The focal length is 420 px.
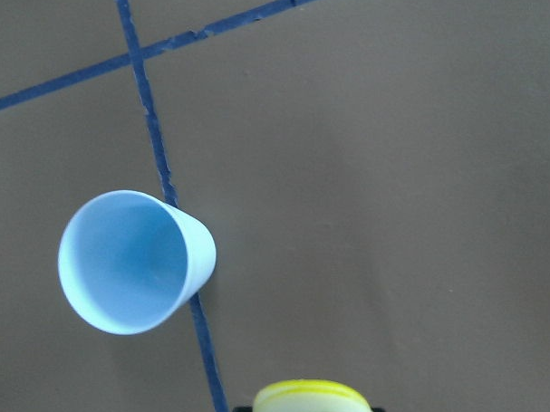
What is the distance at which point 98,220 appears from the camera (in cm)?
24.7

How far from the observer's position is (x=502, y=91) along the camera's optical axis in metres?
0.284

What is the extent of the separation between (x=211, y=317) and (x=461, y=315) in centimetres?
17.2

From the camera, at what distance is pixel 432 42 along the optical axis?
29.2 centimetres

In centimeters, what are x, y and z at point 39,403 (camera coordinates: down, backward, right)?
(15.1, -31.9, -18.0)

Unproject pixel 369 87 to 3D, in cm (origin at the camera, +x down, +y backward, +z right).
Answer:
(-8.4, -29.7, 6.7)

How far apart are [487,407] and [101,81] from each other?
36.2 centimetres

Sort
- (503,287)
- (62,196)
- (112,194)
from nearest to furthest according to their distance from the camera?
(112,194) < (503,287) < (62,196)

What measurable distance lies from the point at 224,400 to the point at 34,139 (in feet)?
0.817

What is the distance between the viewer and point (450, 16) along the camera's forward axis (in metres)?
0.291

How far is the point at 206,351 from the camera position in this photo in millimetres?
302

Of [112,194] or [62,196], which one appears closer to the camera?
[112,194]

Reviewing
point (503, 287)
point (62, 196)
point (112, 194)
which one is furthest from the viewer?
point (62, 196)

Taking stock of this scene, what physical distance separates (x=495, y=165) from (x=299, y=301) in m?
0.162

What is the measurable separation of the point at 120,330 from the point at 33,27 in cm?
26.7

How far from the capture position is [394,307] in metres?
0.286

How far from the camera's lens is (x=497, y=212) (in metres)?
0.280

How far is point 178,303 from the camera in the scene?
8.87 inches

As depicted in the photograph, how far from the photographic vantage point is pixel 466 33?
0.289 meters

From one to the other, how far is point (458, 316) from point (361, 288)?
0.066 metres

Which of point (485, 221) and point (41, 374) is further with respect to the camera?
point (41, 374)

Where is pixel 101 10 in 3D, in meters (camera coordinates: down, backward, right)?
(-0.156, -0.331, -0.138)
